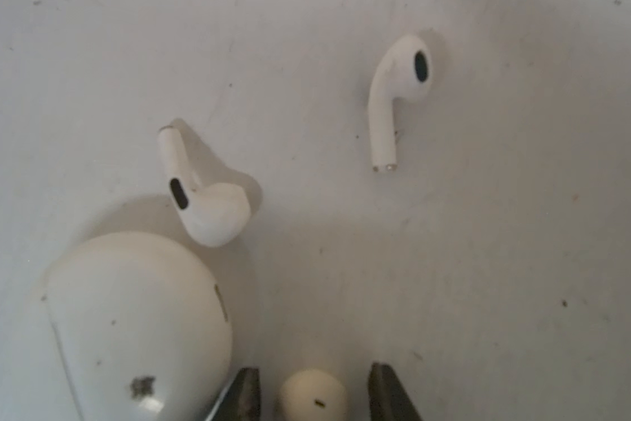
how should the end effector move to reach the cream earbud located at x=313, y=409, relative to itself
right by 0.1 centimeters; down by 0.8 centimeters; forward by 0.0 centimeters
